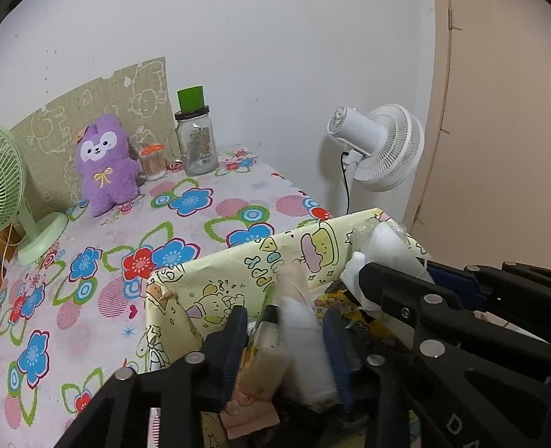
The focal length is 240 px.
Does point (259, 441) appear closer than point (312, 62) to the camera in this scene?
Yes

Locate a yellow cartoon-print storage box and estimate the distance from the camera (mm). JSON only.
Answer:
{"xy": [218, 290], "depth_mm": 171}

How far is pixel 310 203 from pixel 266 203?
70 mm

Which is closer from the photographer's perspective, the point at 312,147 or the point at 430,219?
the point at 312,147

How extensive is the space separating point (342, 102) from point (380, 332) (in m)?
0.76

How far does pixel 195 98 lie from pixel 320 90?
0.42 m

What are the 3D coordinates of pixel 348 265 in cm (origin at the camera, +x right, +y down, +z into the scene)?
(3.9, 2.1, 12.4)

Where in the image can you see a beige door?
(516, 113)

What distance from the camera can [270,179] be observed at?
456 millimetres

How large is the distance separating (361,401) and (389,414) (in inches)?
0.63

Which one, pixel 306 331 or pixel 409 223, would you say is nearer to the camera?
pixel 306 331

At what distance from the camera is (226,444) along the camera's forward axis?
0.351ft

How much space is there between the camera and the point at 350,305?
17.9 centimetres

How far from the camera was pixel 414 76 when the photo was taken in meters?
0.76

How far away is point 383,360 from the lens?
0.07 metres

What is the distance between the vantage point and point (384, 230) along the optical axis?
112 mm

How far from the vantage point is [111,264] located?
0.30m

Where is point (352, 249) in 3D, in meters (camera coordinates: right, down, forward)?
(0.064, 0.021, 0.194)

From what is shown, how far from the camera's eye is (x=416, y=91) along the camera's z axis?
0.81 meters
